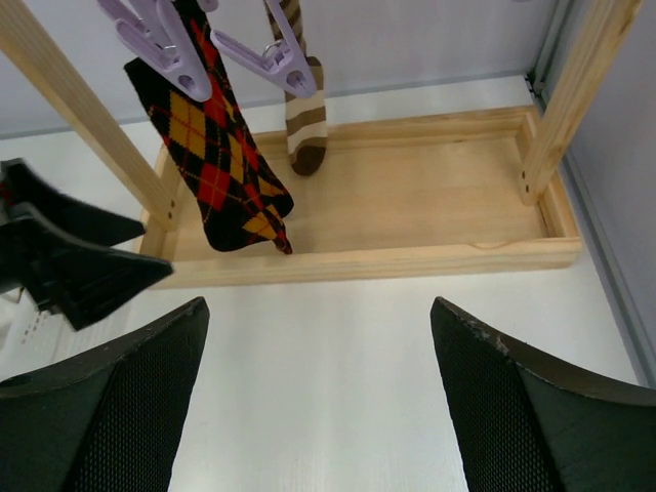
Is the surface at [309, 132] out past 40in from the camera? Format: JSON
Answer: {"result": false}
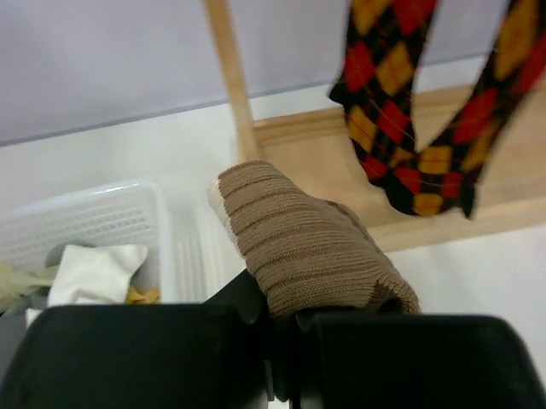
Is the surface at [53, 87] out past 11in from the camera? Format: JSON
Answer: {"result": true}
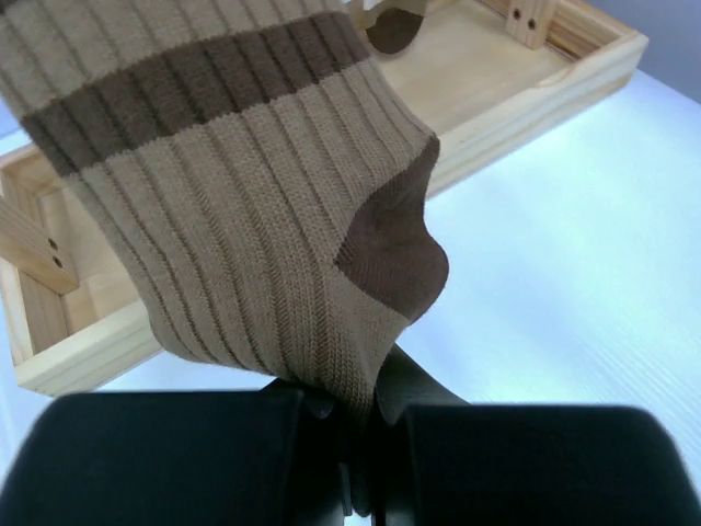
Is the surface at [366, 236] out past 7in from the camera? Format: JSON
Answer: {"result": false}
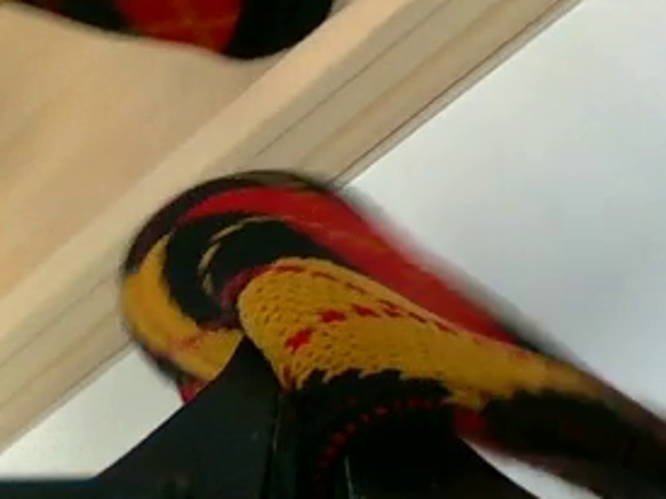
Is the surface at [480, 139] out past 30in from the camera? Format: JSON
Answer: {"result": false}
